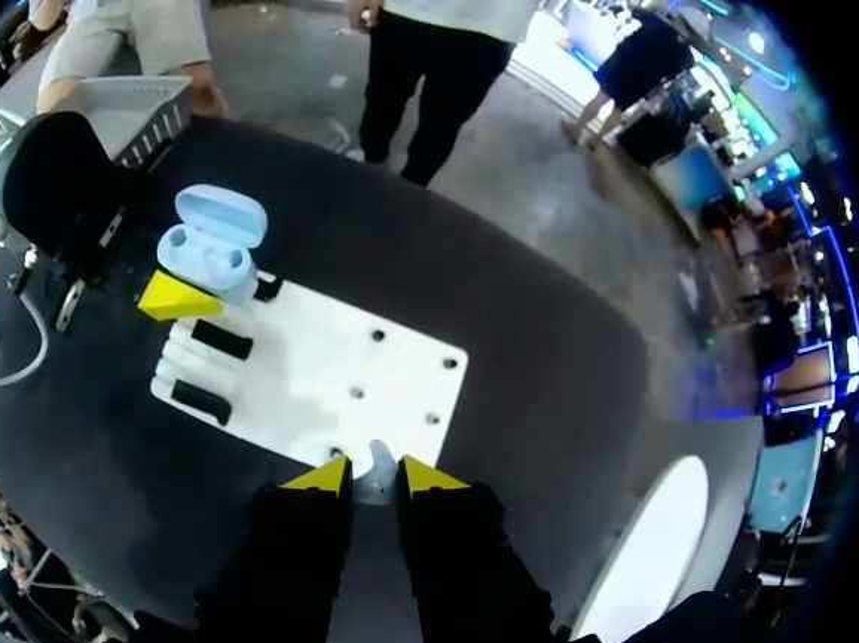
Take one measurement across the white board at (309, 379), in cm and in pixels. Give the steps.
Real span ≈ 15.6 cm
Endpoints: (281, 453), (340, 302)
Span in pixels = sqrt((340 - 281)^2 + (453 - 302)^2) = 162 px
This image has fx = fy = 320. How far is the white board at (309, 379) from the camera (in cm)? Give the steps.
Distance = focal length * real span / span in pixels = 320 * 15.6 / 162 = 30.8 cm
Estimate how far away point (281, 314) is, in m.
0.289
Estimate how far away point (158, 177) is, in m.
0.274
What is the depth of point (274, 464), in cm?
27.1
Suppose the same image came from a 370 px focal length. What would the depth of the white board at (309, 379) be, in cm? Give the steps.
Distance = focal length * real span / span in pixels = 370 * 15.6 / 162 = 35.6 cm
